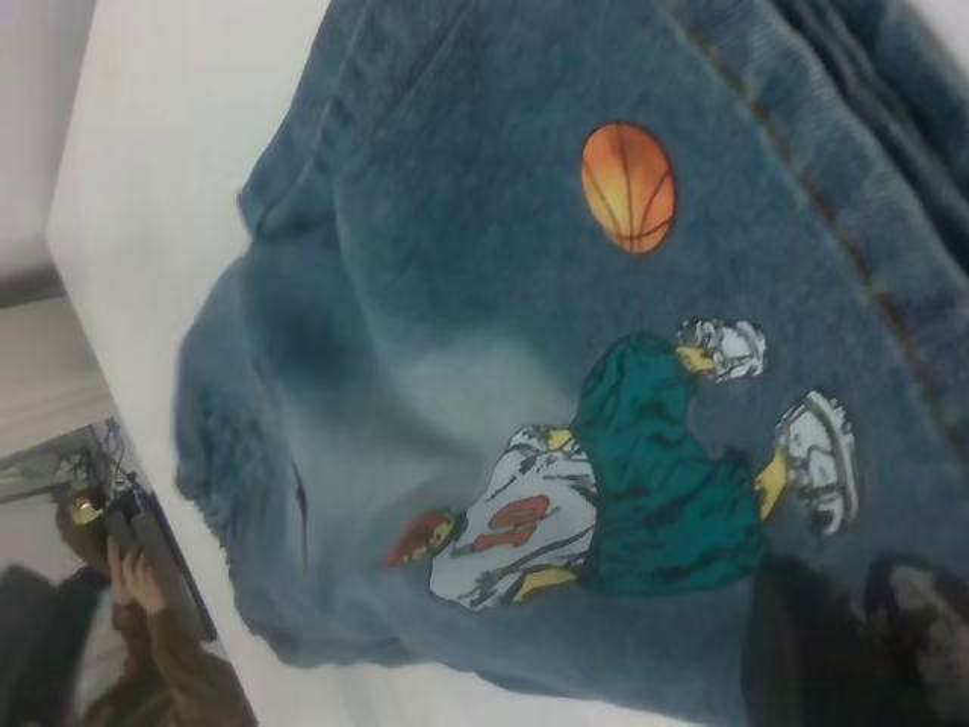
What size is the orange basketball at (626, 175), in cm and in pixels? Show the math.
Physical span ≈ 2.6 cm
Edge pixels: (618, 123), (639, 253)
Span in pixels = √((639 - 618)² + (253 - 123)²) = 132 px
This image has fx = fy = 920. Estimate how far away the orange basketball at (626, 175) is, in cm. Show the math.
Depth = focal length × physical span / span in pixels = 920 × 2.6 / 132 = 18.1 cm
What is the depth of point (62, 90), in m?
0.582
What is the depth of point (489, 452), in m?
0.264
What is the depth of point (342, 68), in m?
0.255
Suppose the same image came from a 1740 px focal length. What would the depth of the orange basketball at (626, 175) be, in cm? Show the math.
Depth = focal length × physical span / span in pixels = 1740 × 2.6 / 132 = 34.3 cm
